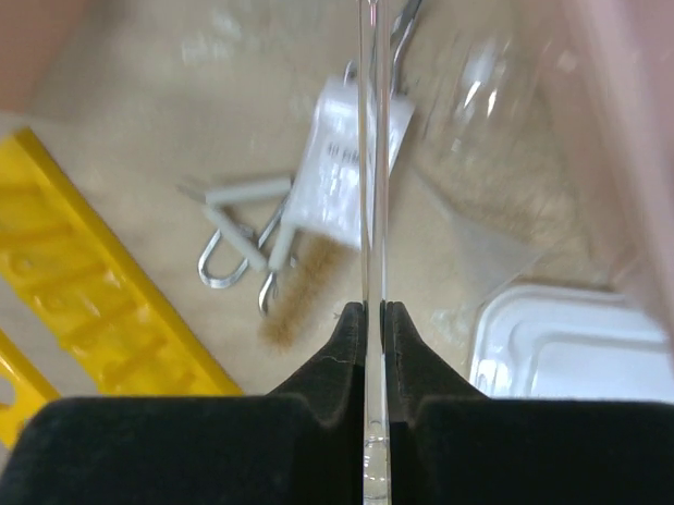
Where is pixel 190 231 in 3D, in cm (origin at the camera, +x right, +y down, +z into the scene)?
(-9.9, -1.4, 33.4)

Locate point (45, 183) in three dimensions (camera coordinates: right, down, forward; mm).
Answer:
(-188, -45, 324)

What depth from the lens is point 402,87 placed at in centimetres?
29.9

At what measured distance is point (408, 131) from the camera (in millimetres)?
304

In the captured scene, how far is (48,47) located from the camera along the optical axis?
0.309 meters

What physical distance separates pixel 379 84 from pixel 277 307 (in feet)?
0.530

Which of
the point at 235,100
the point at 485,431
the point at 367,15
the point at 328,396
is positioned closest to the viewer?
the point at 485,431

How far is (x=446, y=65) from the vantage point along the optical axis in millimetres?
294

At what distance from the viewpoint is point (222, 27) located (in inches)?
12.02

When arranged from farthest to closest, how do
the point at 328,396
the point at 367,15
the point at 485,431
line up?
the point at 367,15 > the point at 328,396 > the point at 485,431

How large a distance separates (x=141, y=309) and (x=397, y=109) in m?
0.218

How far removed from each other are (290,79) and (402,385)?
10.44 inches

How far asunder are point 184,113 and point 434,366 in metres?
0.280

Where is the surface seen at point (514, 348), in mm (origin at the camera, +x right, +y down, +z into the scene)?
(121, 66, 311)

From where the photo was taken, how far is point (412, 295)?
32.5cm

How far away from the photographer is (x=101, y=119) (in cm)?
32.5

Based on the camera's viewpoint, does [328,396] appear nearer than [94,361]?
Yes

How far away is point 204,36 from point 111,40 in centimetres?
6.0

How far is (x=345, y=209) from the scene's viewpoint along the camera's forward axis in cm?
29.7

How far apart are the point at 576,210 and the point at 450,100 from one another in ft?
0.366

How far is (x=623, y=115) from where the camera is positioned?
15.6 cm

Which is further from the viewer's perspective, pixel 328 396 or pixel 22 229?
pixel 22 229

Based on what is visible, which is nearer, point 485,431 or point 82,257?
point 485,431
